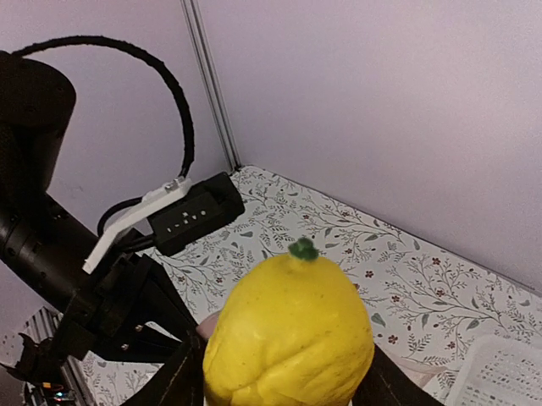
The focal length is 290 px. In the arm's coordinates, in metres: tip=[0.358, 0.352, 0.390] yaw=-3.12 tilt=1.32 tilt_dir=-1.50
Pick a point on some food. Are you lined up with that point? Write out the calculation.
Food: at (290, 342)
Going straight down, the gripper lands at: (276, 348)
Offset right in the picture ≈ 0.009 m
Offset up in the picture ≈ -0.011 m (measured parallel to the ground, though from here the point appears above the landing spot)
Picture right, in the arm's axes = (cos(yaw), sin(yaw)) = (cos(-3.12), sin(-3.12)) = (-1.000, -0.022)
Picture up, in the arm's axes = (-sin(yaw), cos(yaw)) = (0.022, -1.000)
Move = offset right × picture right + offset up × picture up = 0.009 × (-1.000, -0.022) + (-0.011) × (0.022, -1.000) = (-0.009, 0.011) m
Target = tip + move = (0.358, 0.352) + (-0.009, 0.011) = (0.349, 0.363) m
Length of the move = √((-0.009)² + 0.011²) = 0.014 m
Lined up (within 0.02 m)? 0.014 < 0.02, so yes
